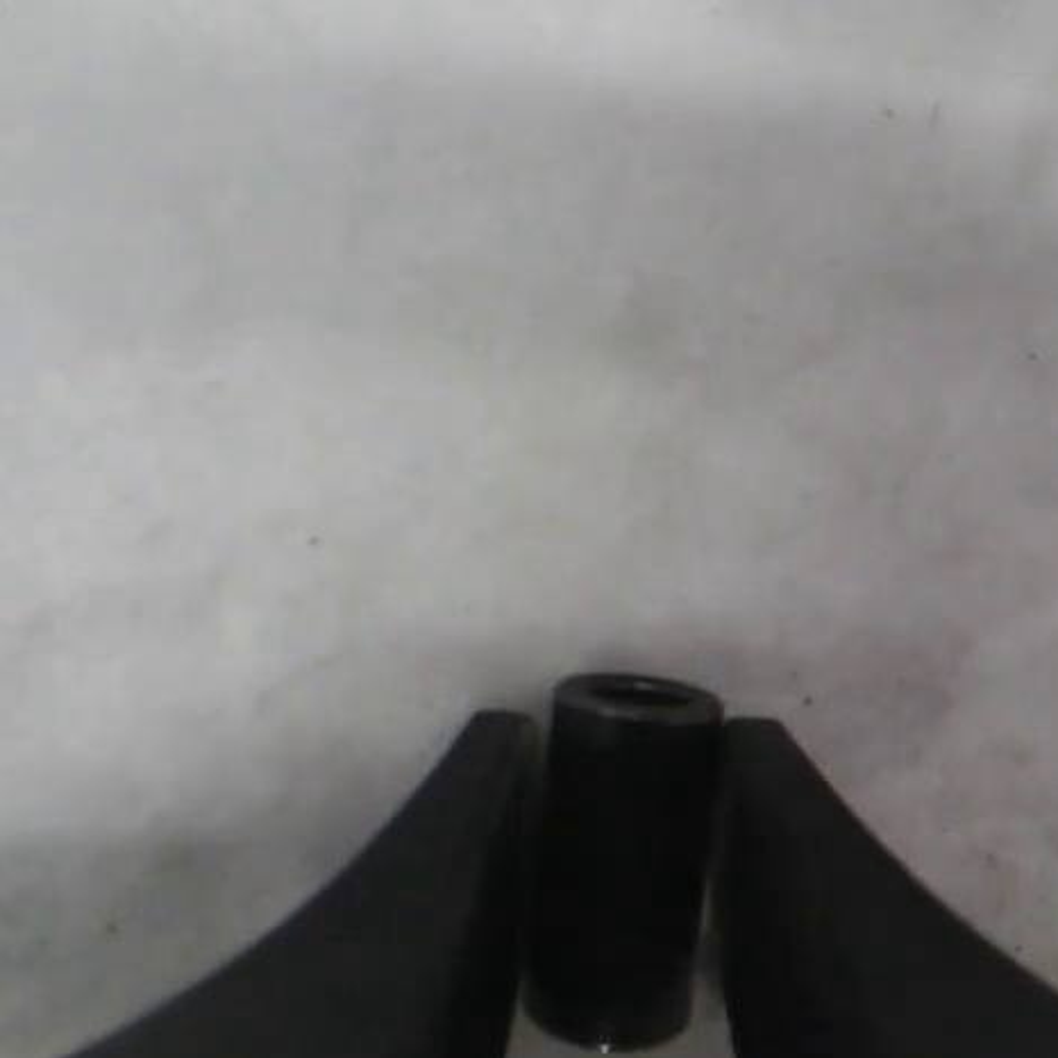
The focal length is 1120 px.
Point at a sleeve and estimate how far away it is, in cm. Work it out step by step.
Location: (620, 911)
Opposite edges: (535, 853), (706, 873)
Apparent span = √((706 − 535)² + (873 − 853)²) = 172 px
Real span ≈ 1.7 cm
Depth = focal length × real span / apparent span = 1120 × 1.7 / 172 = 11.1 cm
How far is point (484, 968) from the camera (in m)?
0.088
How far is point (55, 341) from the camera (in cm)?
10.8
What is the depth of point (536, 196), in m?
0.116
